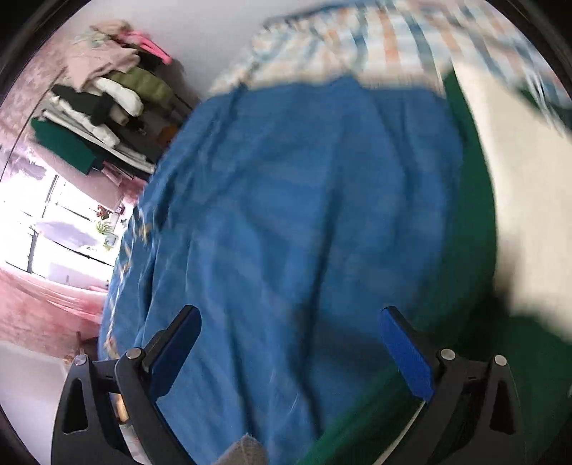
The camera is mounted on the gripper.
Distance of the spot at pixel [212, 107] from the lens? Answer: 412 millimetres.
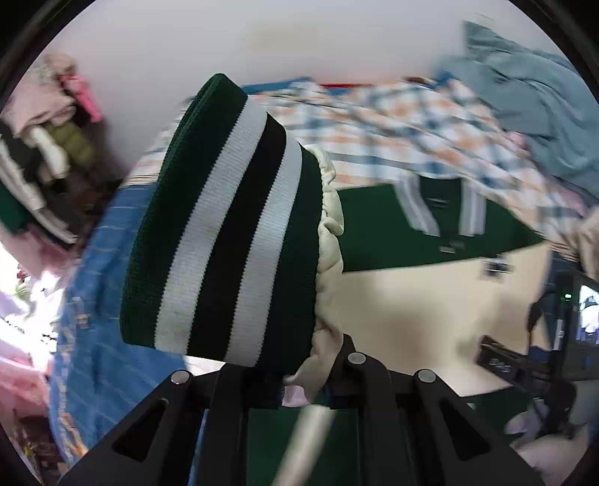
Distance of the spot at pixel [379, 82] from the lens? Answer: 640 millimetres.
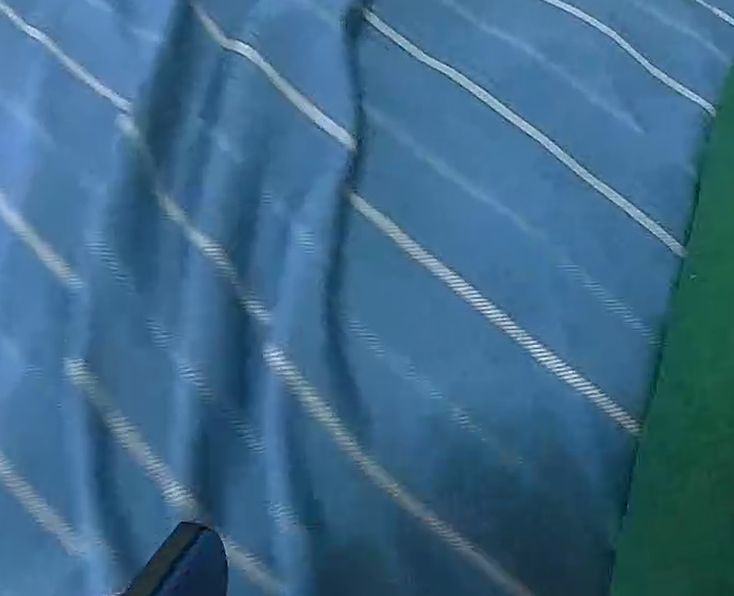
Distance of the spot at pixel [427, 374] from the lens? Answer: 205 millimetres.
